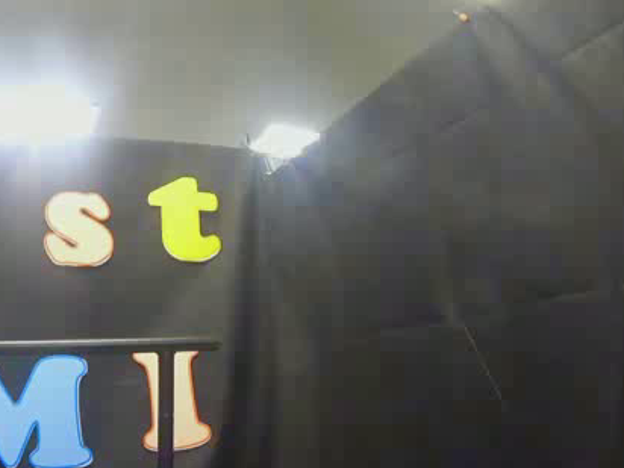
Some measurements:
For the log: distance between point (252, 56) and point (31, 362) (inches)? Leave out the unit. 103.5
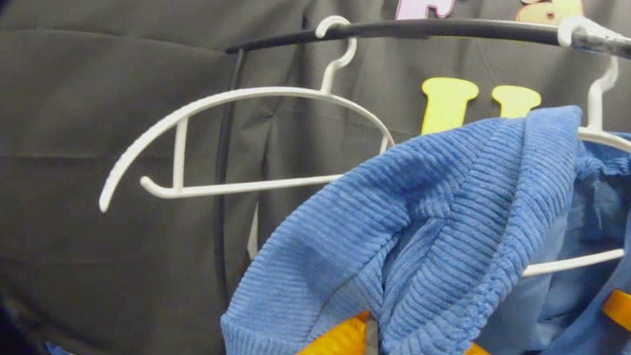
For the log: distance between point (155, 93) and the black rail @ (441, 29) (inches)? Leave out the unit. 34.1
